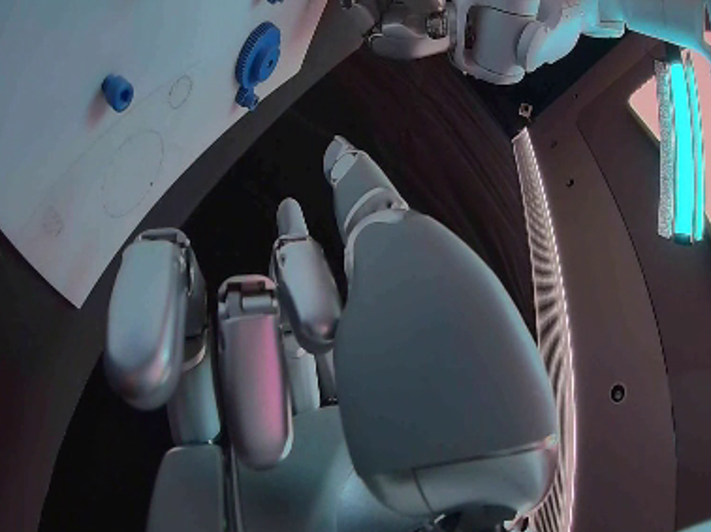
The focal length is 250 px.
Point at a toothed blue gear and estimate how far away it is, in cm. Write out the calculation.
Pixel: (258, 57)
Endpoints: (237, 100), (274, 26)
Apparent size = √((274 - 237)² + (100 - 26)²) = 83 px
True size ≈ 7.4 cm
Depth = focal length × true size / apparent size = 250 × 7.4 / 83 = 22.3 cm
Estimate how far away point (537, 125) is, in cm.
235.7
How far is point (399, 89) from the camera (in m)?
1.33
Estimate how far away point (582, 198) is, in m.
1.47
